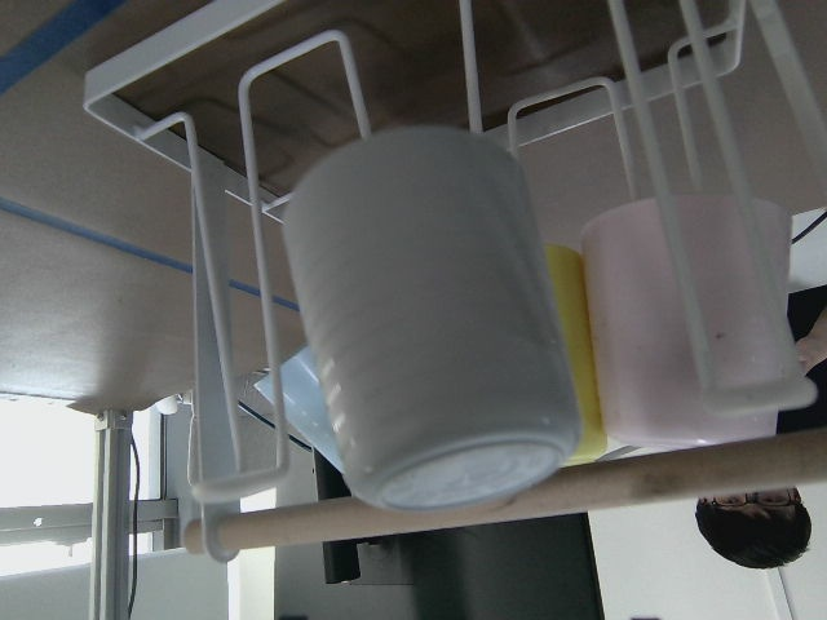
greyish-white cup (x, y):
(x=427, y=335)
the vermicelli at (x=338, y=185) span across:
vermicelli not visible
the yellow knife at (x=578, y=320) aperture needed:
can't see any yellow knife
